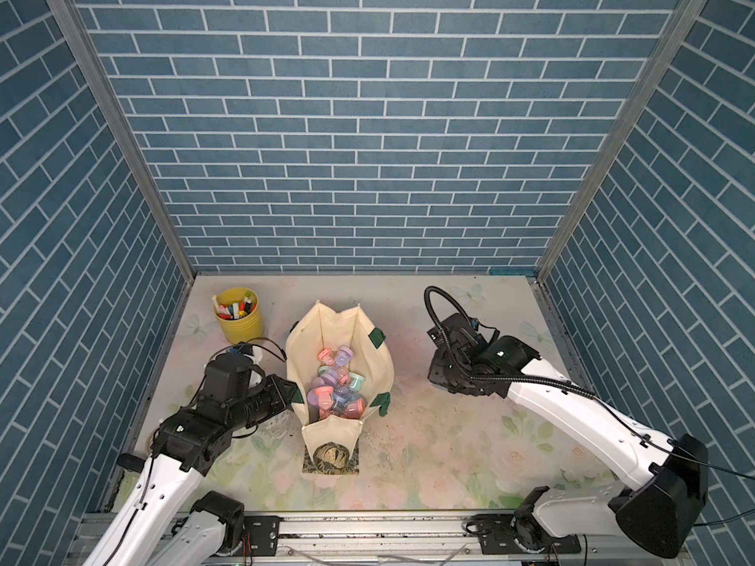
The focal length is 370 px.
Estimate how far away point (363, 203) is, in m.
1.067
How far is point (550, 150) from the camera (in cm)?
94.9
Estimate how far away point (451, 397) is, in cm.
95.5
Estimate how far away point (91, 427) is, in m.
0.796
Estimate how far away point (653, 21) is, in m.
0.743
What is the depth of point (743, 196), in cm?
62.4
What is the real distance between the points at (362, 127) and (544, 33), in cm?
41.4
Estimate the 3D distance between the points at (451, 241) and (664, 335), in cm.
58.4
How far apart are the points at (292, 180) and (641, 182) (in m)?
0.846
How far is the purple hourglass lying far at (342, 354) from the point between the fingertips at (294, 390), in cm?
22.7
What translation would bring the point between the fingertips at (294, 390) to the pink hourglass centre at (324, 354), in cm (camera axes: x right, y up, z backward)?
4.4, 4.4, -22.4
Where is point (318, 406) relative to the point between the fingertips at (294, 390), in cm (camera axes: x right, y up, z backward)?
4.1, -5.2, -6.8
